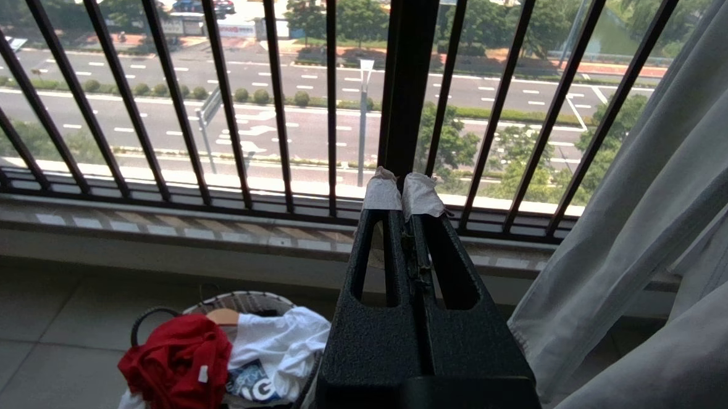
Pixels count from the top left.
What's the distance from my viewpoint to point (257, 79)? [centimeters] About 94.1 cm.
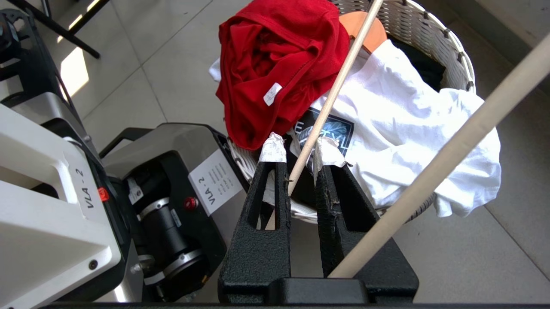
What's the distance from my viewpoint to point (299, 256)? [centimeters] About 72.5 cm.
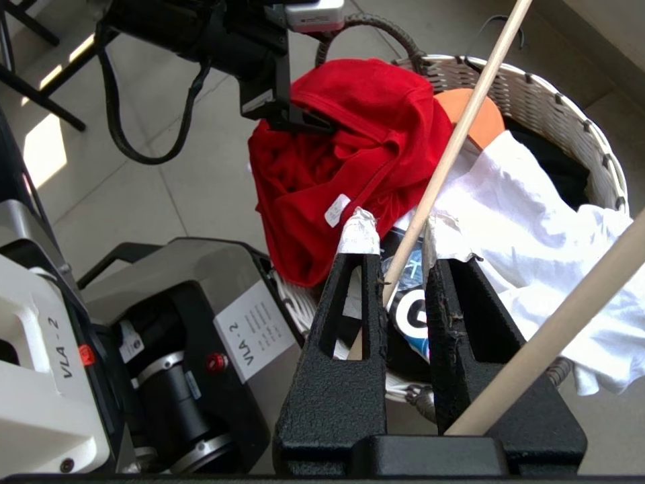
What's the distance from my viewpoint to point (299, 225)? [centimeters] About 43.2 cm.
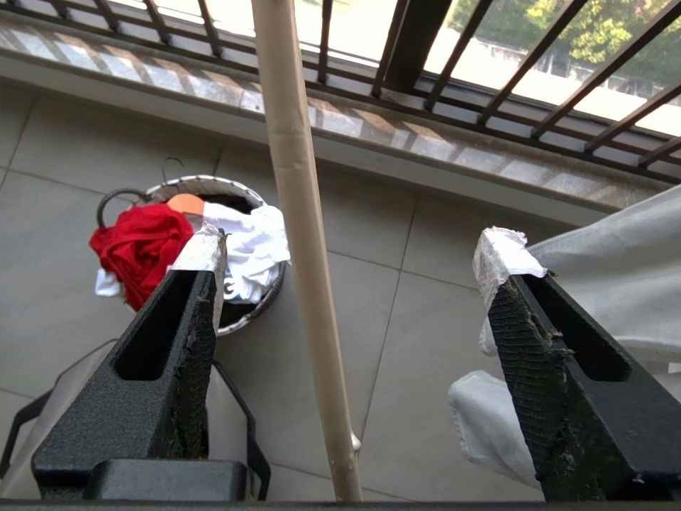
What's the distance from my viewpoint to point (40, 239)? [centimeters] About 127.6 cm.
